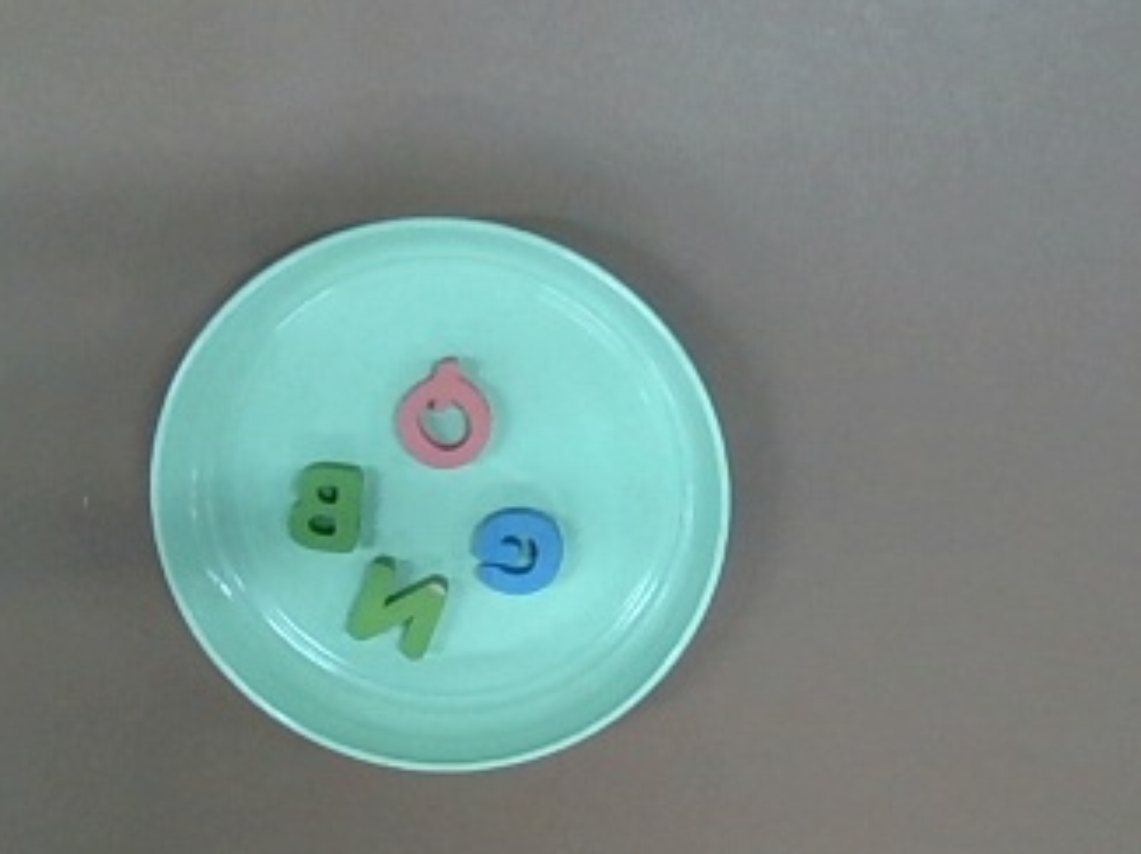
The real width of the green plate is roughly 8 inches.
